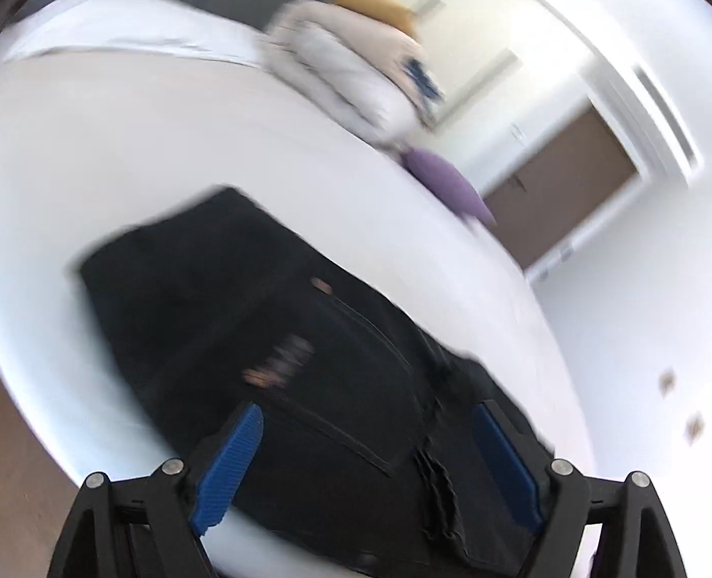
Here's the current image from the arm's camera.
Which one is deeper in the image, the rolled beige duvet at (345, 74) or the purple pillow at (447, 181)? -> That's the purple pillow.
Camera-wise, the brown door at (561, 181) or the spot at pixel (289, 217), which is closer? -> That's the spot at pixel (289, 217).
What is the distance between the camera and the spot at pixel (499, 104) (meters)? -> It's 1.638m away.
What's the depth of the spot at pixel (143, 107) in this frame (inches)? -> Maybe 10.5in.
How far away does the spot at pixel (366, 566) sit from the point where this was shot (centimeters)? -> Roughly 11.2cm.
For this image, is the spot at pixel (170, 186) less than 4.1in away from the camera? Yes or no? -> no
